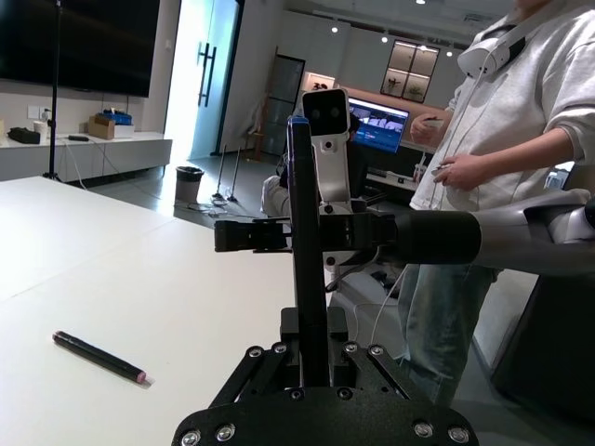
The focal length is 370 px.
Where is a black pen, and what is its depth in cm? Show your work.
Position in the image: (79, 347)
Edge pixels: (53, 334), (145, 379)
Size in the image = √((145 − 53)² + (379 − 334)²) = 102 px
Physical size ≈ 14.1 cm
Depth = focal length × physical size ÷ size in the image = 370 × 14.1 ÷ 102 = 51.1 cm
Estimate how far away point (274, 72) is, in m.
5.846
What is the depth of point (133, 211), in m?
0.958
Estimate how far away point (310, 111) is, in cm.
34.9
